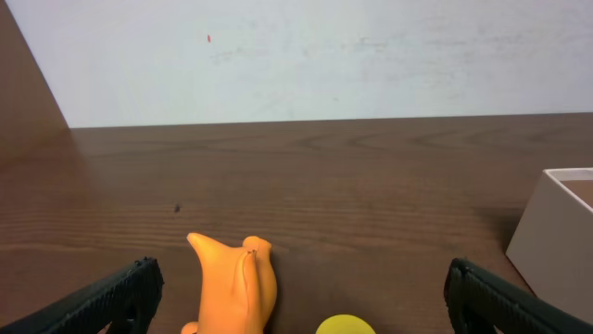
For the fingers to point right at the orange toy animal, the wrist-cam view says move down.
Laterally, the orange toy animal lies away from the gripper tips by four centimetres left.
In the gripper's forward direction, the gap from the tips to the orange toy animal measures seven centimetres.
